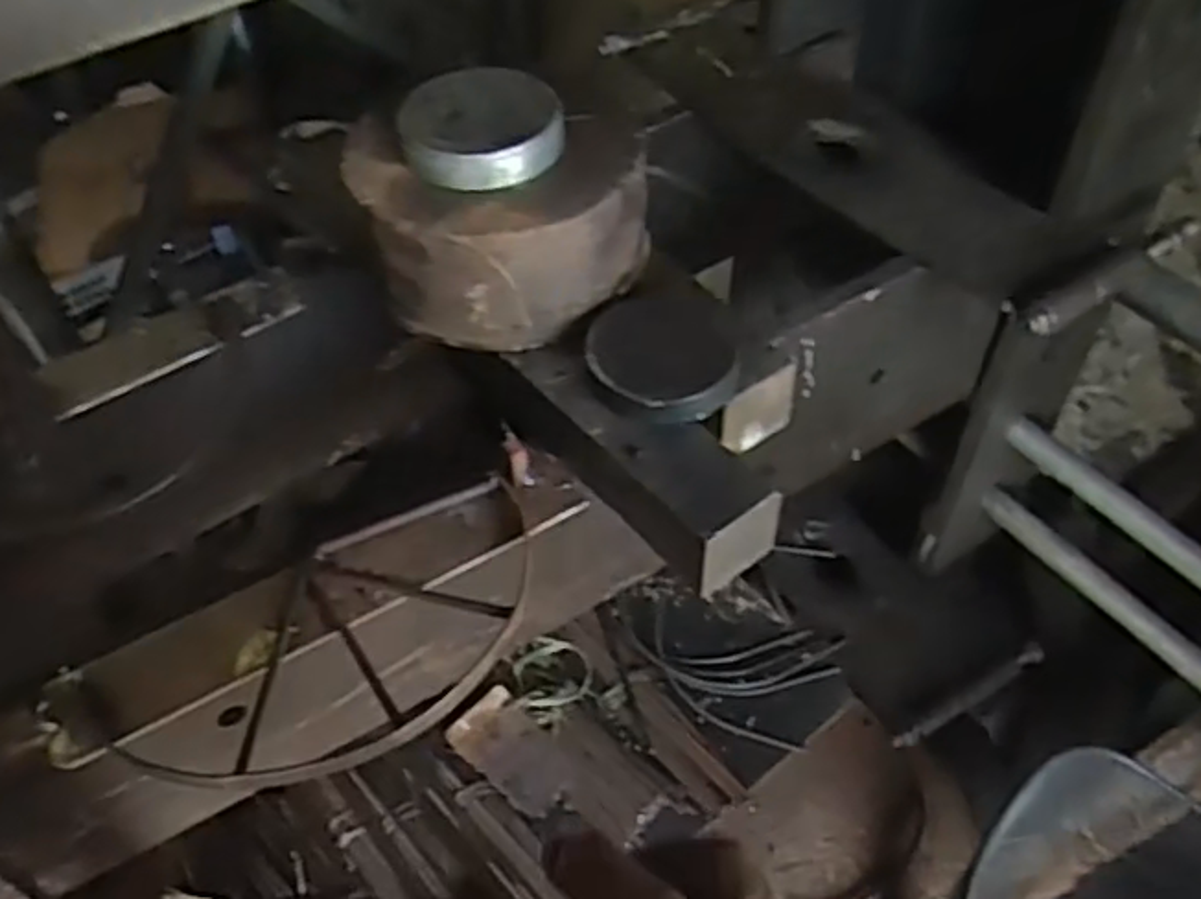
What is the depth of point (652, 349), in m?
0.555
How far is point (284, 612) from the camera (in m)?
0.498
